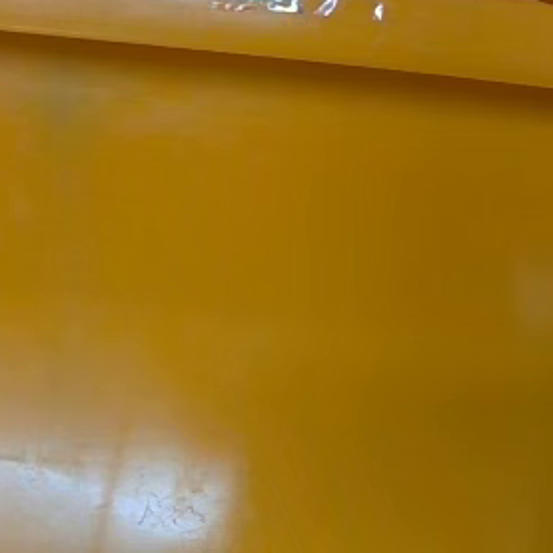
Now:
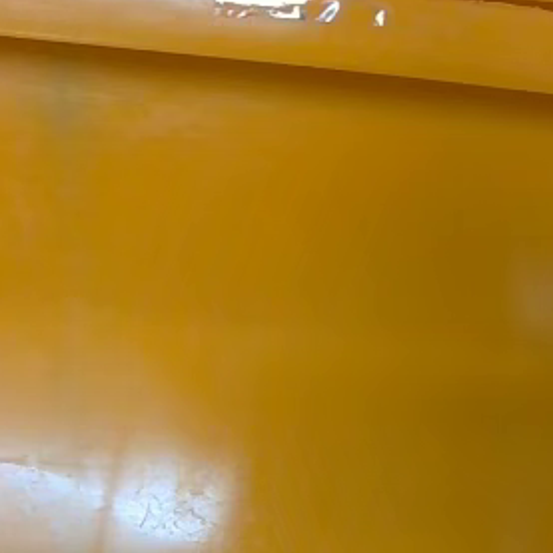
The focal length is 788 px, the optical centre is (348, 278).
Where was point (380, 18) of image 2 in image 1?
[379, 12]
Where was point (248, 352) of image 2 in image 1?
[247, 349]
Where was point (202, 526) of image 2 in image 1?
[201, 523]
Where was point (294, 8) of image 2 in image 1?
[292, 2]
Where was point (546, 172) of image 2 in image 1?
[546, 168]
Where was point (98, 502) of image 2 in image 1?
[97, 499]
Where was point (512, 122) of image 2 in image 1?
[512, 118]
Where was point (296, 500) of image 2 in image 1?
[295, 497]
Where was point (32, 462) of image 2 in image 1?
[31, 459]
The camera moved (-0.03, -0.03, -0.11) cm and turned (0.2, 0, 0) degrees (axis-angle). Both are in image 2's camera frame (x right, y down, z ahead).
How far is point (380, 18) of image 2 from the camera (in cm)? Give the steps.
Same point in image 1: (379, 12)
Lens distortion: small
With the camera's turn undone = (379, 12) rotated by (-0.2, 0, 0) degrees = (379, 15)
Disparity in y = 15 − 18 = -3 px, too small to triangulate
Estimated depth ≈ 14.4 cm
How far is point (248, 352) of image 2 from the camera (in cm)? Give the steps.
Same point in image 1: (247, 349)
Lens distortion: small
With the camera's turn undone = (247, 349) rotated by (-0.2, 0, 0) degrees = (247, 352)
Disparity in x = 247 − 248 = -1 px, too small to triangulate
Estimated depth ≈ 23.7 cm
